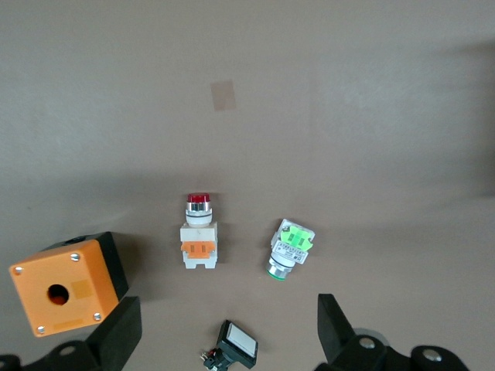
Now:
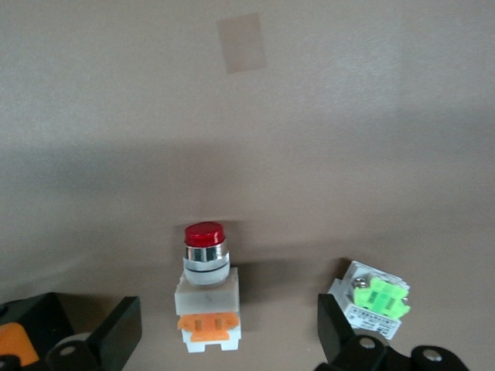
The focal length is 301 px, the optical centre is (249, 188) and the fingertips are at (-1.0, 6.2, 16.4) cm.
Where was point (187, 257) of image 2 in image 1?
[188, 209]
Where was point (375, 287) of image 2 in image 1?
[292, 231]
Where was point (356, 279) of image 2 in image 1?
[283, 227]
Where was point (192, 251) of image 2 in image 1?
[191, 205]
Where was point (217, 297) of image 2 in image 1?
[204, 232]
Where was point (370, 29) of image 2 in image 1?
[293, 90]
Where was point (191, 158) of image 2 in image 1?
[193, 156]
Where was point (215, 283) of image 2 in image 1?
[203, 224]
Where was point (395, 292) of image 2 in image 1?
[304, 235]
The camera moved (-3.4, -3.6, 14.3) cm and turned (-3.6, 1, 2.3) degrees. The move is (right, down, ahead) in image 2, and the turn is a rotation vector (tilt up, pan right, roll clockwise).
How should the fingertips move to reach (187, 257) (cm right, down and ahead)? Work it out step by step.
Same point in image 1: (188, 209)
Lens distortion: small
Corrected for the turn = (188, 209) rotated by (3.6, -1, -2.3) degrees = (183, 193)
Parallax in y = 193 - 257 = -64 px
Pixels from centre = 193 - 188 = 5 px
Depth = (focal length * move down - pixels from centre * move ahead) / parallax = (301 * (-3.6) - 5 * 14.3) / (-64) = (-1083.6 - 71.5) / (-64) = -1155.1 / (-64) = 18.0 cm
Right of the camera = (x - centre x) * depth / focal length = (187 - 249) * 18.0 / 301 = -3.7 cm
Down from the camera = (y - centre y) * depth / focal length = (257 - 188) * 18.0 / 301 = 4.1 cm
From the fingertips = (right, down, depth) - fingertips = (-3.7, 4.1, 18.0) - (-1.0, 6.2, 16.4) = (-2.7, -2.1, 1.6) cm
Would closing now pinch that exact spot? no
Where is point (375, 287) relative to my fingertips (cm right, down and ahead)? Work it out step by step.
Same point in image 1: (292, 231)
Lens distortion: small
Corrected for the turn = (292, 231) rotated by (3.6, -1, -2.3) degrees = (288, 210)
Parallax in x = 288 - 375 = -87 px
Pixels from centre = 288 - 249 = 39 px
Depth = (focal length * move right - pixels from centre * move ahead) / parallax = (301 * (-3.4) - 39 * 14.3) / (-87) = (-1023.4 - 557.7) / (-87) = -1581.1 / (-87) = 18.2 cm
Right of the camera = (x - centre x) * depth / focal length = (375 - 249) * 18.2 / 301 = 7.6 cm
Down from the camera = (y - centre y) * depth / focal length = (287 - 188) * 18.2 / 301 = 6.0 cm
From the fingertips = (right, down, depth) - fingertips = (7.6, 6.0, 18.2) - (-1.0, 6.2, 16.4) = (8.6, -0.2, 1.8) cm
Would closing now pinch that exact spot? no
